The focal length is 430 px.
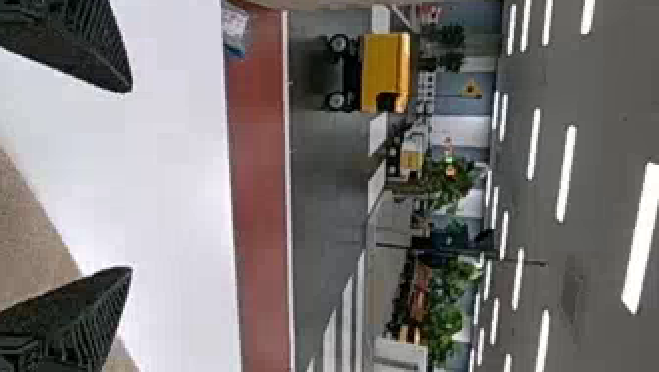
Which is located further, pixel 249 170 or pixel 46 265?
pixel 249 170

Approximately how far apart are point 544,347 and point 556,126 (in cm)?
330.1

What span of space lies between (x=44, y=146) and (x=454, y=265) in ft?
46.387

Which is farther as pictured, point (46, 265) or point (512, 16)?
point (512, 16)

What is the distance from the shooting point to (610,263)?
444.5 cm

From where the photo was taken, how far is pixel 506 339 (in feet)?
30.874

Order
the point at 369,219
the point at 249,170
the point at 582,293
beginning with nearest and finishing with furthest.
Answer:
the point at 249,170
the point at 582,293
the point at 369,219

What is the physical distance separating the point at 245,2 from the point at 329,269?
3.101 m

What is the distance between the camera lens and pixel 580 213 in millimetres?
5433

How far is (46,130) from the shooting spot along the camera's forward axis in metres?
0.319

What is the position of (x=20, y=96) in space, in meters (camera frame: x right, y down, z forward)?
(-0.229, -0.066, 0.298)

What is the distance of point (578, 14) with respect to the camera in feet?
19.656

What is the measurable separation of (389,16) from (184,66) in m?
8.024

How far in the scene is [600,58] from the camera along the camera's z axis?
5091mm

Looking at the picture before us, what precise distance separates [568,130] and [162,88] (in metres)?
6.730

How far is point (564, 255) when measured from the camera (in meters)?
5.988

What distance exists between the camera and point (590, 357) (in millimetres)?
4805

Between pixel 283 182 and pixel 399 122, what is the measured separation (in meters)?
7.678

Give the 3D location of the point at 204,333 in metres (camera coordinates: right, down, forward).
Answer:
(-0.169, 0.198, 0.567)

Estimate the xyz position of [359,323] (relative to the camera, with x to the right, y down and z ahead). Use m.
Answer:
(0.428, 2.051, 6.524)

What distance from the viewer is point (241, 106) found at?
8.037 ft

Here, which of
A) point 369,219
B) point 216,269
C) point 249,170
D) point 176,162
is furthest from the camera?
point 369,219

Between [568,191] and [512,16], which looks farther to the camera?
[512,16]
